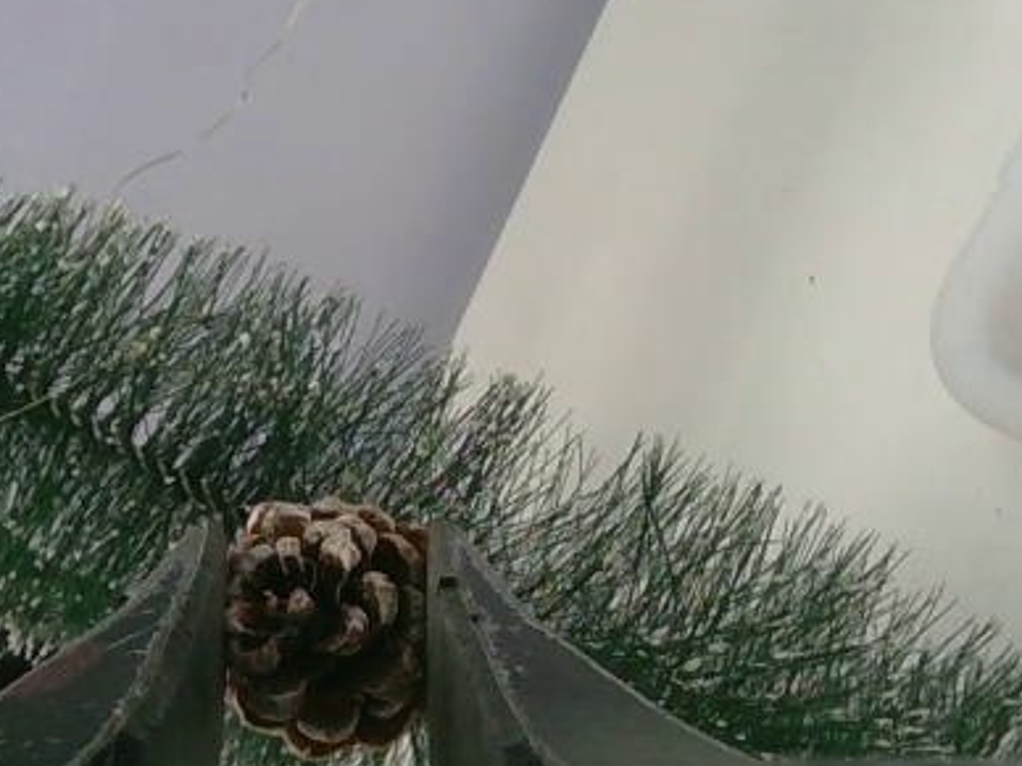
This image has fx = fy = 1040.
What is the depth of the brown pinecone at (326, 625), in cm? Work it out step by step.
Physical size ≈ 3.5 cm
Opposite edges: (324, 757), (329, 499)
Size in pixels = √((329 − 324)² + (757 − 499)²) = 258 px
Distance from the camera = focal length × physical size / size in pixels = 1040 × 3.5 / 258 = 14.1 cm
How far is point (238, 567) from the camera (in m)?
0.135
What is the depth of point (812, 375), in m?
0.439
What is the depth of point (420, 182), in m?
0.772
